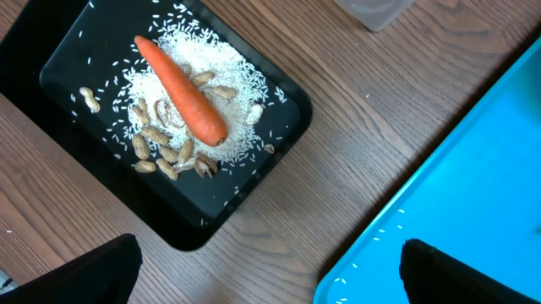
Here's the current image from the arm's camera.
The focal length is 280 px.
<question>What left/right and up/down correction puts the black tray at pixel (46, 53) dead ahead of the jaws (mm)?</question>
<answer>Left by 234 millimeters; up by 41 millimeters</answer>
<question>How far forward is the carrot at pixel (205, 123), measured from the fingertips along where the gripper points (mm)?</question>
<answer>Roughly 153 millimeters</answer>
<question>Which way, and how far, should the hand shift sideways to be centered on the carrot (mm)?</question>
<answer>Left by 56 millimeters</answer>
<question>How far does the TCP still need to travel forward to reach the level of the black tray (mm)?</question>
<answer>Roughly 227 millimeters</answer>
